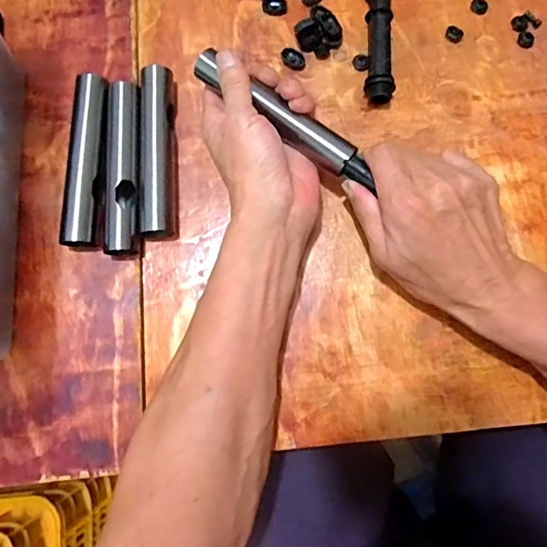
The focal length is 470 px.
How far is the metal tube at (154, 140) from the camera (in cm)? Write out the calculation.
Endpoints: (156, 64), (156, 238)
True size ≈ 14.2 cm
Apparent size = 238 − 64 = 174 px
Depth = focal length × true size ÷ apparent size = 470 × 14.2 ÷ 174 = 38.4 cm
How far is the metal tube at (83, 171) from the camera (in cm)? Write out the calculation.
Endpoints: (90, 72), (76, 247)
True size ≈ 14.2 cm
Apparent size = √((90 − 76)² + (247 − 72)²) = 176 px
Depth = focal length × true size ÷ apparent size = 470 × 14.2 ÷ 176 = 37.9 cm
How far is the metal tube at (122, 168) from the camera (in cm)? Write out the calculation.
Endpoints: (121, 81), (120, 255)
True size ≈ 14.1 cm
Apparent size = √((121 − 120)² + (255 − 81)²) = 174 px
Depth = focal length × true size ÷ apparent size = 470 × 14.1 ÷ 174 = 38.1 cm
